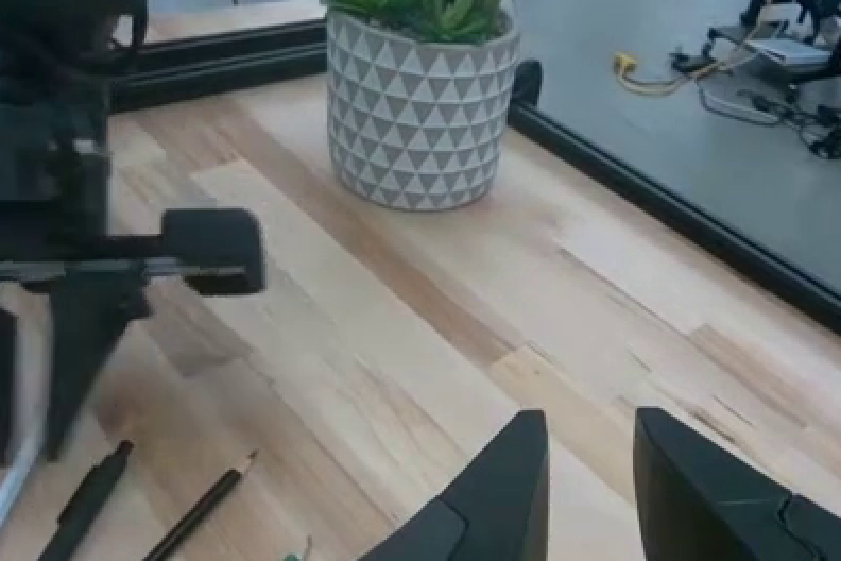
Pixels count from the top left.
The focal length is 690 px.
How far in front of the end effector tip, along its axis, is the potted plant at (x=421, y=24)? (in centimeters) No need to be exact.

Roughly 38 cm.

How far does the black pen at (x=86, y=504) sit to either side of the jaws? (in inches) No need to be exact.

About 8 in to the left, I think.

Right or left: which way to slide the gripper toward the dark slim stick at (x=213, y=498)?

Left, no doubt.

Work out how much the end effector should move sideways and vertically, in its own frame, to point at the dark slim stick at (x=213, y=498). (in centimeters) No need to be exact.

It's 15 cm to the left and 13 cm down in the gripper's frame.

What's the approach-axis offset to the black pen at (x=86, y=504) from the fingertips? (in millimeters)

About 150 mm.

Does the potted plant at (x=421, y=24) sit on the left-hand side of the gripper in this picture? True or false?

True.

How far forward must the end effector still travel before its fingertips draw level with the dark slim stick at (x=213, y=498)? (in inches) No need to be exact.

6 in along the approach axis.

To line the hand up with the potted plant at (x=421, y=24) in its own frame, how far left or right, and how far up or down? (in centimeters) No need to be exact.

The in-plane displacement from the gripper axis to the potted plant at (x=421, y=24) amounts to 8 cm to the left and 7 cm up.

